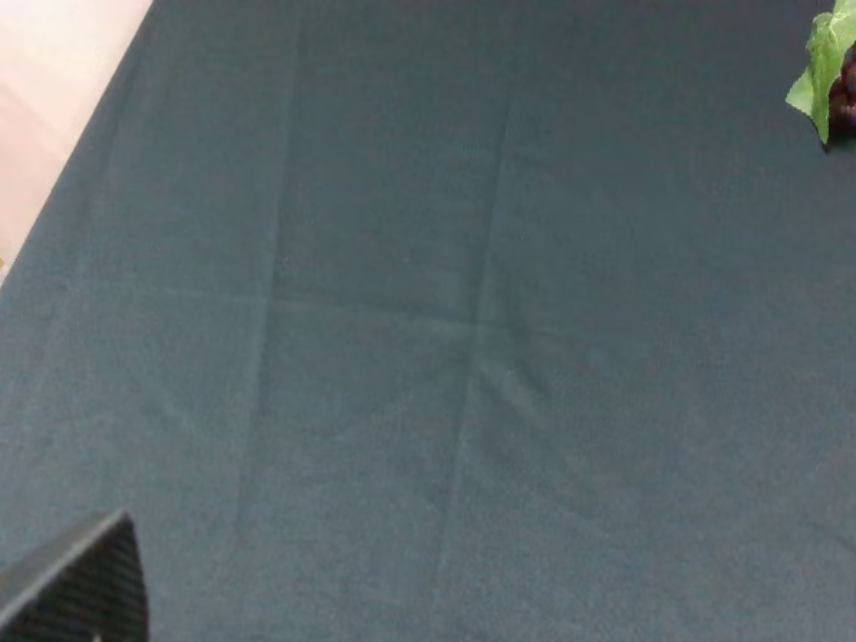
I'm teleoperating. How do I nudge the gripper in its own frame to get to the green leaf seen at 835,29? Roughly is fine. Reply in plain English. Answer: Relative to the gripper's fingertips, the green leaf seen at 835,29 is positioned 8 inches to the right, 2 inches up and 15 inches forward.
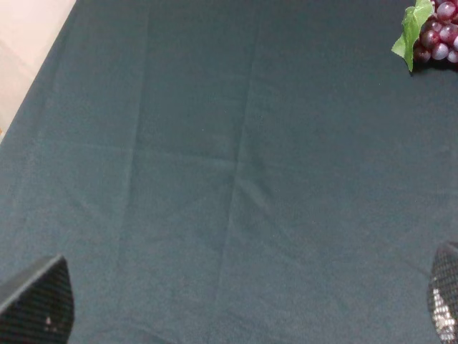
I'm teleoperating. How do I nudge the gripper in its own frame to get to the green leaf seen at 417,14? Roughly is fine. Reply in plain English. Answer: Relative to the gripper's fingertips, the green leaf seen at 417,14 is positioned 8 inches to the right, 2 inches up and 15 inches forward.
